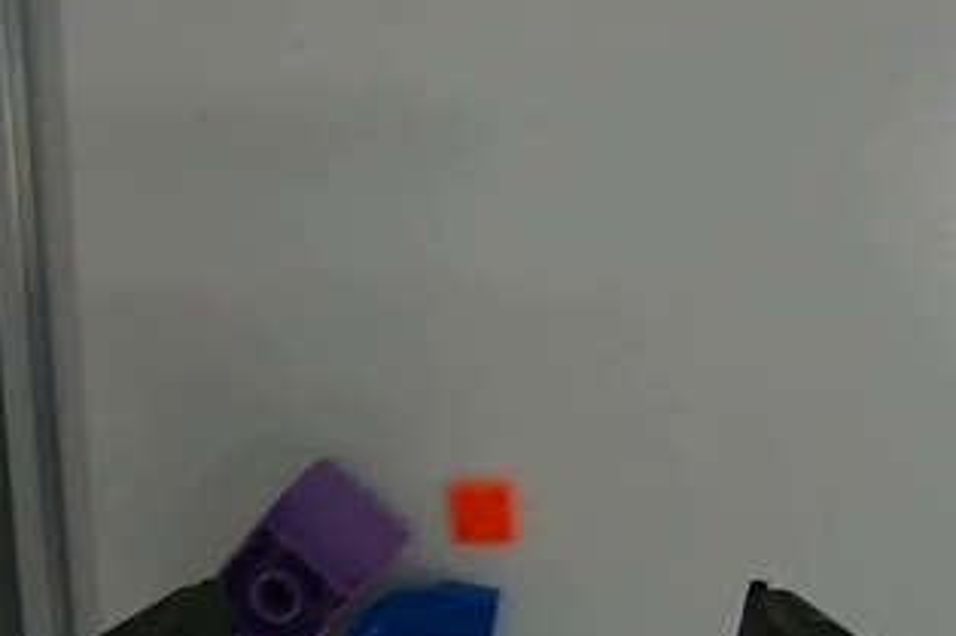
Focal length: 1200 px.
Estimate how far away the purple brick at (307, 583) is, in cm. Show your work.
Physical size: about 3.3 cm
Endpoints: (247, 533), (347, 617)
Size in pixels = sqrt((347 - 247)^2 + (617 - 533)^2) = 131 px
Distance = focal length * physical size / size in pixels = 1200 * 3.3 / 131 = 30.2 cm
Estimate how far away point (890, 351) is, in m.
0.286
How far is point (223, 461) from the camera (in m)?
0.322
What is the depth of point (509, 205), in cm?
29.4
